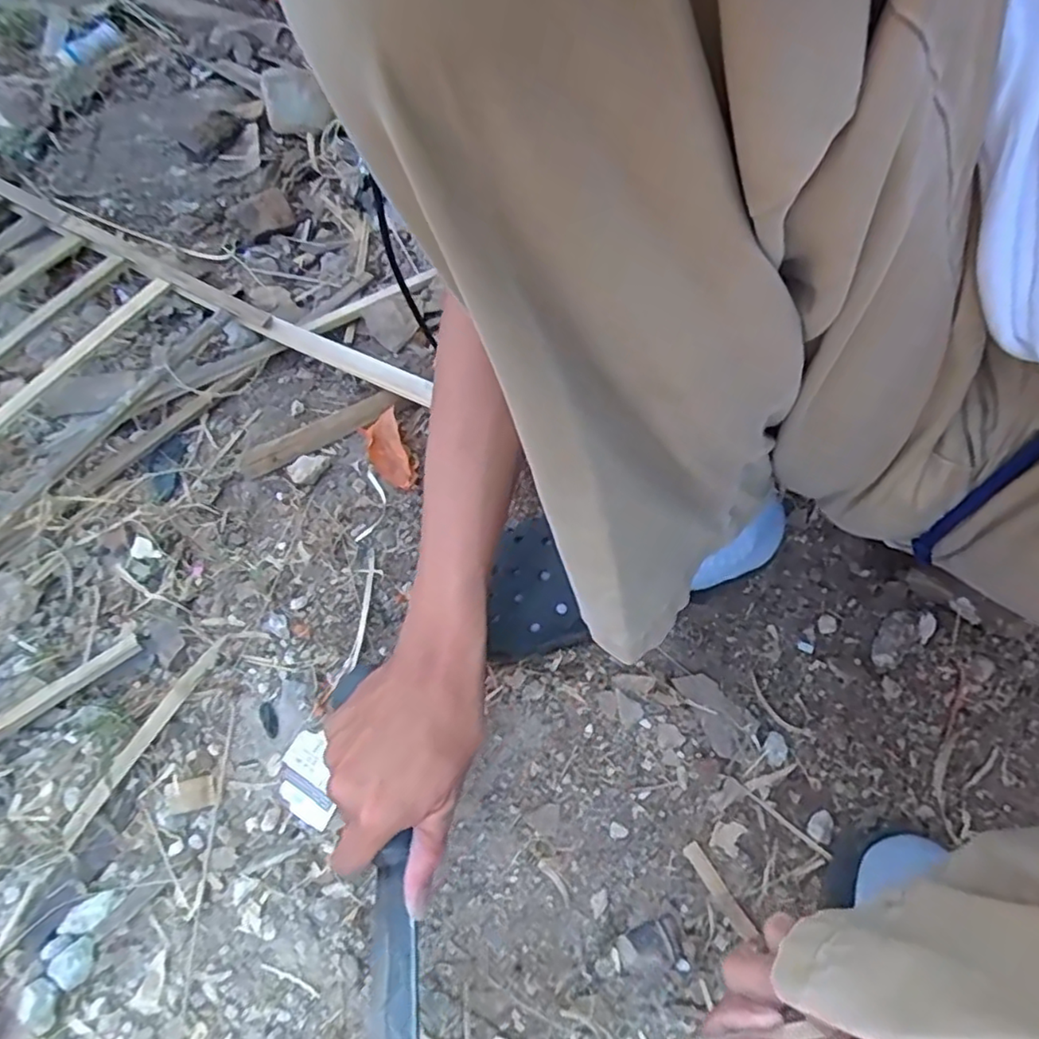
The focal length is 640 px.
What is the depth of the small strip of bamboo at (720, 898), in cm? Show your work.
Edge pixels: (687, 844), (753, 940)
Actual span ≈ 8.2 cm
Span in the image = sqrt((753 - 687)^2 + (940 - 844)^2) = 116 px
Distance from the camera = focal length * actual span / span in the image = 640 * 8.2 / 116 = 45.2 cm
